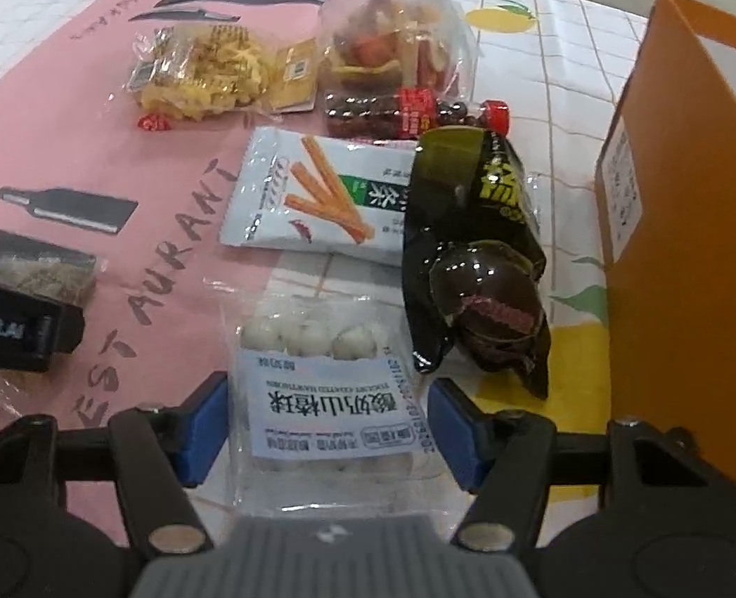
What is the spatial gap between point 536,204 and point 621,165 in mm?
49

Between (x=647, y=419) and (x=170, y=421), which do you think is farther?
(x=647, y=419)

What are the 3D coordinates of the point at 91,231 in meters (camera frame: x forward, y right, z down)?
(0.234, -0.137, -0.032)

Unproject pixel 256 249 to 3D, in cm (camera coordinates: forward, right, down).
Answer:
(23.1, -5.0, -2.2)

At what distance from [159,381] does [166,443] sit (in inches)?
4.45

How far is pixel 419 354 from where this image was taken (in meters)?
0.191

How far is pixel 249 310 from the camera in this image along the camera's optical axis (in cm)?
21.3

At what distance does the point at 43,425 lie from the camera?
0.255ft

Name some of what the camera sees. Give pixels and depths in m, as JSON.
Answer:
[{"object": "small cola-style bottle", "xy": [412, 114], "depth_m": 0.256}, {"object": "dark green packet", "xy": [474, 251], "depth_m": 0.196}, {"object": "yellow chip bag", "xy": [208, 76], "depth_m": 0.261}, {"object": "open orange box", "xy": [714, 225], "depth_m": 0.131}, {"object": "blue label", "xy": [328, 386], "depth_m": 0.142}, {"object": "white stick-snack packet", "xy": [320, 200], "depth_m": 0.228}]

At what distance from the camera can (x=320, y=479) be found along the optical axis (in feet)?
0.446

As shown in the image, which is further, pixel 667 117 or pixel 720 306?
pixel 667 117

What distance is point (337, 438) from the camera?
0.134 meters

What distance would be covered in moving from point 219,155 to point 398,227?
0.371 feet

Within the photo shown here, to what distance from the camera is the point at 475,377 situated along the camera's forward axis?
0.652 ft

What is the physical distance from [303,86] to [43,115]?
0.183 m

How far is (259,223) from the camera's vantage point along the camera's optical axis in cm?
22.7

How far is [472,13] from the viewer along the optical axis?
38.8cm

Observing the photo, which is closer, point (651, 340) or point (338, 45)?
point (651, 340)
